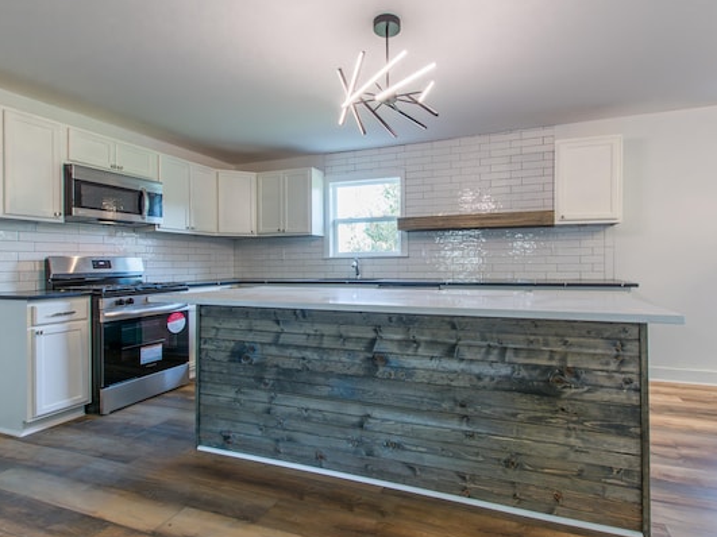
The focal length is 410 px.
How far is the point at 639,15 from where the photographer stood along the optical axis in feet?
7.05

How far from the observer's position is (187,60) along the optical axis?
2.75 m

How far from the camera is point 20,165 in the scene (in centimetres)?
308

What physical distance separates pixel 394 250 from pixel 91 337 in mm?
2937

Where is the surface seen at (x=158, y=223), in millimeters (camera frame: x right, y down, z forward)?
(-1909, -434, 4085)

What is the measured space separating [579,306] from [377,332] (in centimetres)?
92

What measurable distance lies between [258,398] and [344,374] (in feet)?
1.89

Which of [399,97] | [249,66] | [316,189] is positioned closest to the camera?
[399,97]

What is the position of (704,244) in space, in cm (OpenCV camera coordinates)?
(313, -21, 354)

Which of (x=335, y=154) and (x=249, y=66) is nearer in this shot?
(x=249, y=66)

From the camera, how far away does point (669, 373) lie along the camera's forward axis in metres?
3.64

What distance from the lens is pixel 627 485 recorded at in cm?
160

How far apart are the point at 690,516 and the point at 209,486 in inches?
87.8

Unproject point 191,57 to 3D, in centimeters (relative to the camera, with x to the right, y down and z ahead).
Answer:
(-106, -135, 271)

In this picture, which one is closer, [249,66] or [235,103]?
[249,66]

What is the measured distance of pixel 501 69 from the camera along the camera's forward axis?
2.79 metres

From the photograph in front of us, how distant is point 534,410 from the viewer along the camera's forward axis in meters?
1.74

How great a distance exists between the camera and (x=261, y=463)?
2.32 m

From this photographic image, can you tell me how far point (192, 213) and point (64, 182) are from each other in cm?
130

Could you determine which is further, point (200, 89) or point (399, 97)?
point (200, 89)

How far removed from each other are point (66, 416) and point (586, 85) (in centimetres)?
456

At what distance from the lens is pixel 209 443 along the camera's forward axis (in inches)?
98.2

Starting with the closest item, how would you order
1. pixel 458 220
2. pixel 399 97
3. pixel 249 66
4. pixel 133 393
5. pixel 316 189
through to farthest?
pixel 399 97 → pixel 249 66 → pixel 133 393 → pixel 458 220 → pixel 316 189
